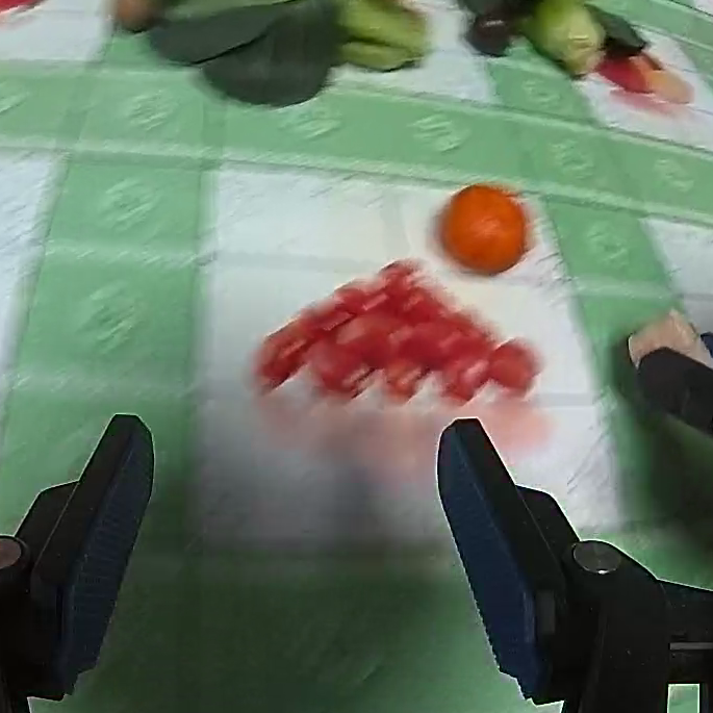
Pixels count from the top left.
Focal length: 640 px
Which one is farther, camera-wise: the orange at pixel (486, 224) or the table at pixel (134, 143)? Answer in a sentence. The table is further away.
Roughly how far is the orange at pixel (486, 224) from the table at pixel (134, 143) in the actual scene? Tell me briefly. Approximately 137 mm.
In the real world, how wide is the orange at pixel (486, 224)? Answer in a sentence. I'd estimate 34 mm.
